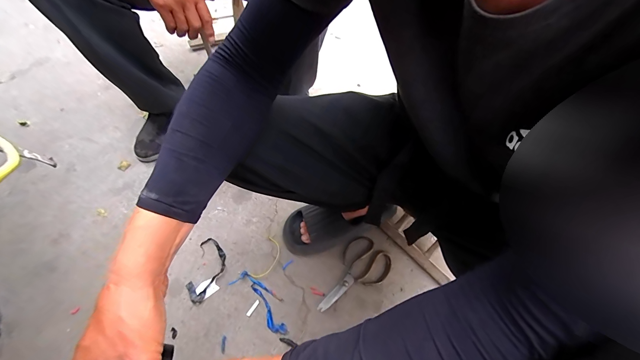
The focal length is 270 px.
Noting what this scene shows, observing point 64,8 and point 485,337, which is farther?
point 64,8

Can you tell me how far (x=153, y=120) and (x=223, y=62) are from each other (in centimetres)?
68.4

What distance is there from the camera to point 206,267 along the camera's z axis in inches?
25.16

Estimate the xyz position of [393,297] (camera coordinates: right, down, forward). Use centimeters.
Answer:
(16.7, 26.4, 61.3)

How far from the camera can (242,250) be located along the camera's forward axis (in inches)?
26.49

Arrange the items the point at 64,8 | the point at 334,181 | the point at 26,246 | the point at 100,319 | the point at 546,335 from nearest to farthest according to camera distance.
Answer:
the point at 546,335 < the point at 100,319 < the point at 334,181 < the point at 64,8 < the point at 26,246

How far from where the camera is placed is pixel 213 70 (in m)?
0.29

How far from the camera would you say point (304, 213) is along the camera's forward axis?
0.68 meters

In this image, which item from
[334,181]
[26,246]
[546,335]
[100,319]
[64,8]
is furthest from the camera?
[26,246]

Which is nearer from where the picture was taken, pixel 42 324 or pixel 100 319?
pixel 100 319

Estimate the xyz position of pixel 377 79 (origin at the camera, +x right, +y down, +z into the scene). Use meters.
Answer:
(0.217, -0.376, 1.020)

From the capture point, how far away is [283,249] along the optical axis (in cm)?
66.9

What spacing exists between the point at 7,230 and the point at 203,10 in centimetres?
69.6

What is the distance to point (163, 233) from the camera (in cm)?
25.5

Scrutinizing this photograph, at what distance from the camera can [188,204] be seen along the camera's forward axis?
0.887 ft

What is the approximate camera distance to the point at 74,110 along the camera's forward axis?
3.133 feet

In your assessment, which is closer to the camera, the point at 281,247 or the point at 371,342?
the point at 371,342

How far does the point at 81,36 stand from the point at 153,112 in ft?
0.83

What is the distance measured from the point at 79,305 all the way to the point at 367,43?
3.624ft

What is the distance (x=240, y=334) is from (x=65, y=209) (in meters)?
0.57

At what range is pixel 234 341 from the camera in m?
0.56

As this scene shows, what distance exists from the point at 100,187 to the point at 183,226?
68.0cm

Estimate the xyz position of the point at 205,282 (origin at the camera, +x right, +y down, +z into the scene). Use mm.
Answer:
(-262, 234, 619)
